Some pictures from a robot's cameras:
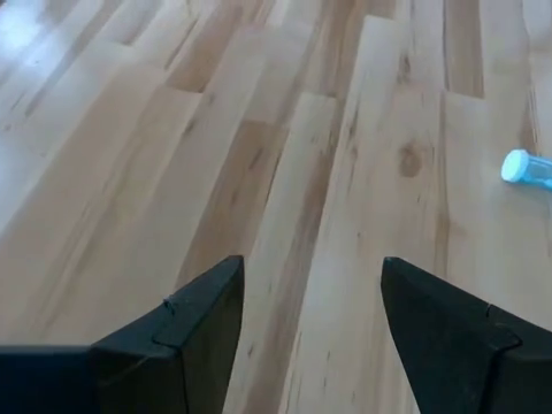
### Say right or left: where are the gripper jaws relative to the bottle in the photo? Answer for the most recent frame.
left

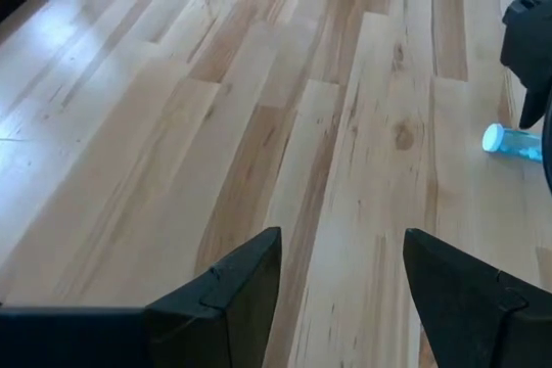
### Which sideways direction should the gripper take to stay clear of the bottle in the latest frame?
left

